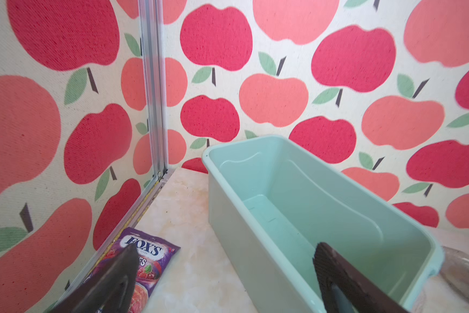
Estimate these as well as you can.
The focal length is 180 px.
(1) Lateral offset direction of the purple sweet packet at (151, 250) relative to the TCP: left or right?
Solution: Left, judging by the image.
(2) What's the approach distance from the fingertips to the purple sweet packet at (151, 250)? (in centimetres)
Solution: 18.4cm along the approach axis.
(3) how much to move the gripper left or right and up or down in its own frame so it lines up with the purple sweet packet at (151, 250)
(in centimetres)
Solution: It's 15.2cm to the left and 25.4cm down in the gripper's frame.
